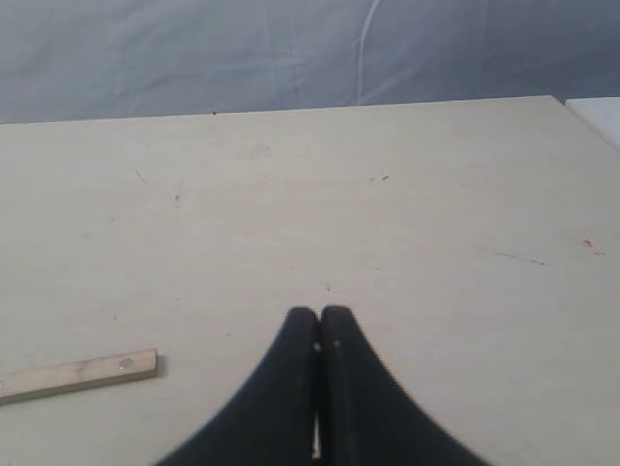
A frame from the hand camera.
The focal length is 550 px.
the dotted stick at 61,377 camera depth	34.7cm
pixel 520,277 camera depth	41.8cm
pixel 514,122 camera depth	63.5cm
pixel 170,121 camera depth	64.7cm
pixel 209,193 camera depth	51.8cm
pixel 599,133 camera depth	61.4cm
